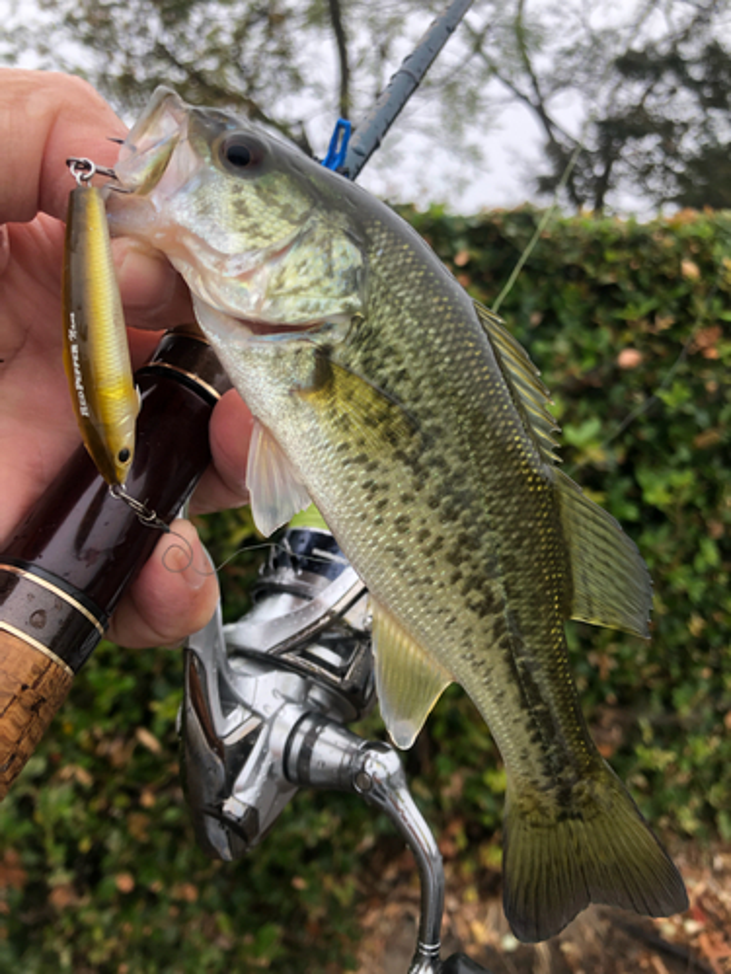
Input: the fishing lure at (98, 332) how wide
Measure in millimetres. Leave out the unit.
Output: 11
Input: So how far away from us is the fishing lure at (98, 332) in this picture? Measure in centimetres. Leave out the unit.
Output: 14.0
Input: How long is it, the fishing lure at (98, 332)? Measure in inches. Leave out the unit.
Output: 2.4
